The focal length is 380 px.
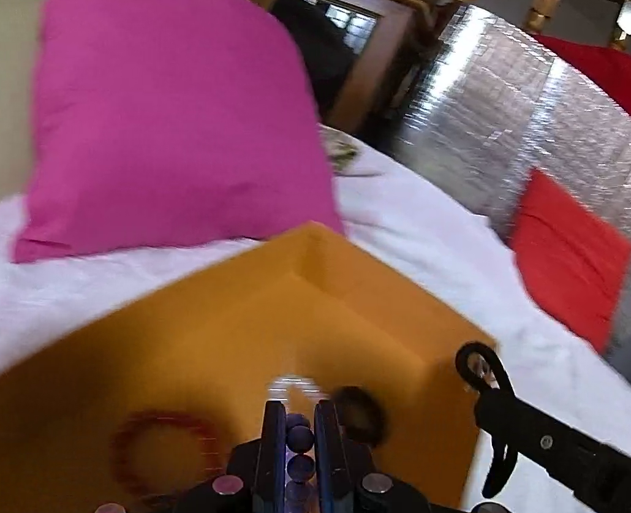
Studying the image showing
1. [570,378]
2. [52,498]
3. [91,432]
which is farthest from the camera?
[570,378]

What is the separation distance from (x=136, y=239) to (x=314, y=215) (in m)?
0.203

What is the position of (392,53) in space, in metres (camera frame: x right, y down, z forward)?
(0.181, -0.475, 0.769)

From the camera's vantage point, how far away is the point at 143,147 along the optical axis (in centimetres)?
26.2

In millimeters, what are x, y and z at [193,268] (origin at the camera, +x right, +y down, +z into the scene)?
(-105, 8, 314)

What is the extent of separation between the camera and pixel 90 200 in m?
0.244

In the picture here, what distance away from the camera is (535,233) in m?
0.844

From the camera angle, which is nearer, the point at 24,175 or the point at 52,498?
the point at 52,498

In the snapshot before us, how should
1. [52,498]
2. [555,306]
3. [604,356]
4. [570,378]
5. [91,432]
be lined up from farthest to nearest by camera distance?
[604,356]
[555,306]
[570,378]
[91,432]
[52,498]

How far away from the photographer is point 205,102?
307mm

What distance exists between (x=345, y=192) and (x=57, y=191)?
1.416 feet

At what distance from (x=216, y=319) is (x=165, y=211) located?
10.2 cm

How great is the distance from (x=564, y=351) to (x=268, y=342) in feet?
1.815

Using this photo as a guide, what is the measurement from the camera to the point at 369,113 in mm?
882

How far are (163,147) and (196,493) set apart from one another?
0.268 meters

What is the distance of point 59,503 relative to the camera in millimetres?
116

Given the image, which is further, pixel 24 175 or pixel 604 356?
pixel 604 356

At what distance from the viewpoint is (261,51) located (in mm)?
389

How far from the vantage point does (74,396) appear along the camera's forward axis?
154 mm

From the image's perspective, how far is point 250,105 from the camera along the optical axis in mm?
353

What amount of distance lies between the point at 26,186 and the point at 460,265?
1.973ft

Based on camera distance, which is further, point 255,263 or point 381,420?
point 255,263

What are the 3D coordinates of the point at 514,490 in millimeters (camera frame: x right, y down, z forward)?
(167, 180, 230)
